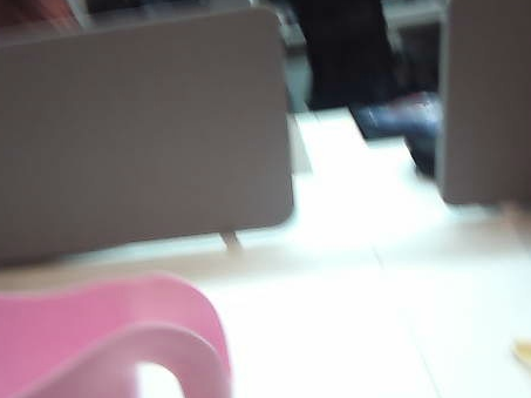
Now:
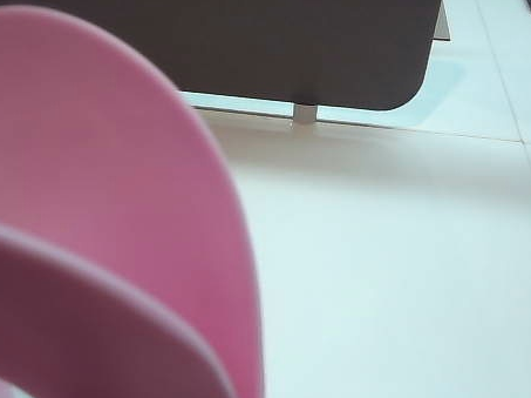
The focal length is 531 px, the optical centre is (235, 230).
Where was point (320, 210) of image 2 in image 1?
[249, 294]
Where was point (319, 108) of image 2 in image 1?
[236, 232]
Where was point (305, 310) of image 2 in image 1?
[252, 348]
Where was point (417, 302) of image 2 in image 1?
[313, 329]
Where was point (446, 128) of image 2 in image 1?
[316, 229]
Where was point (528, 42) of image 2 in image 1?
[362, 161]
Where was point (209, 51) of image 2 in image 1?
[157, 211]
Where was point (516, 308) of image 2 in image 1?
[365, 320]
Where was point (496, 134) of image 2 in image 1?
[347, 226]
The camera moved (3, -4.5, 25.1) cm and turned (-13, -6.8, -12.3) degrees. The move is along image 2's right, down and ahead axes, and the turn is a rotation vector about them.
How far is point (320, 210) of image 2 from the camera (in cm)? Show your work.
Match in image 1: (249, 294)
Lens distortion: small
With the camera's turn undone = (249, 294) rotated by (13, 6.8, 12.3) degrees = (311, 182)
Shift in y = 182 - 210 = -28 px
Pixels from centre = 182 - 230 = -48 px
Depth = (focal length × move down - pixels from centre × move ahead) / shift = (531 × (-4.5) - (-48) × 25.1) / (-28) = (-2389.5 - (-1204.8)) / (-28) = -1184.7 / (-28) = 42.3 cm
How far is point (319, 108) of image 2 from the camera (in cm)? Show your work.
Match in image 1: (236, 232)
Lens distortion: small
With the camera's turn undone = (236, 232) rotated by (13, 6.8, 12.3) degrees = (313, 117)
Shift in y = 117 - 108 = 9 px, too small to triangulate
Depth ≈ 55.3 cm
